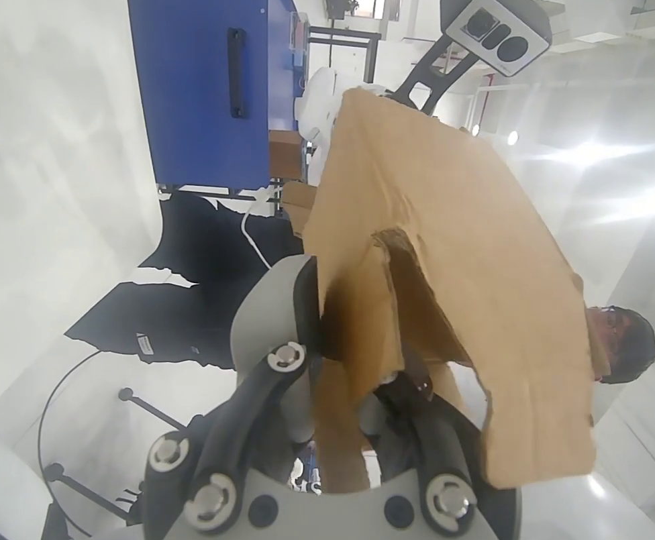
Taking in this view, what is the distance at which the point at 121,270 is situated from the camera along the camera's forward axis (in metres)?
0.44

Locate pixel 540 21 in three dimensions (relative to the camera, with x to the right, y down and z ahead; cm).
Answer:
(12.8, -15.0, 18.7)

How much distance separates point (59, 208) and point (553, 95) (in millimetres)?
7105

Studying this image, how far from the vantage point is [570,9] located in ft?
14.41

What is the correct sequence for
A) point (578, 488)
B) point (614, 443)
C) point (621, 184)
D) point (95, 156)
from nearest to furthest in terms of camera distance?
point (578, 488) < point (95, 156) < point (614, 443) < point (621, 184)

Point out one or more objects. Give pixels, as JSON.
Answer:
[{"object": "carton", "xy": [456, 235]}]

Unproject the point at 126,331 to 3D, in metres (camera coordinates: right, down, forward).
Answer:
(-0.481, 0.146, 0.759)

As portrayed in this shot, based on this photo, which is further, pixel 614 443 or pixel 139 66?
pixel 614 443

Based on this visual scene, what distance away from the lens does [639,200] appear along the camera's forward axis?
3.89 meters

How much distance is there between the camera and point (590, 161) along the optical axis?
15.146ft

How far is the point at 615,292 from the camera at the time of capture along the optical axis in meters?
4.15

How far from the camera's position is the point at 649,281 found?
3699 mm

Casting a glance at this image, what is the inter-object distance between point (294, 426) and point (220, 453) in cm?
2.7

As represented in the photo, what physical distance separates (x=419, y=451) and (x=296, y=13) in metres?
1.11

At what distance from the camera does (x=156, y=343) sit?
2.467 feet

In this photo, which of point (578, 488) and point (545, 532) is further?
point (578, 488)

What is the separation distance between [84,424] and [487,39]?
1719mm

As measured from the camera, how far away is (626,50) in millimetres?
4078
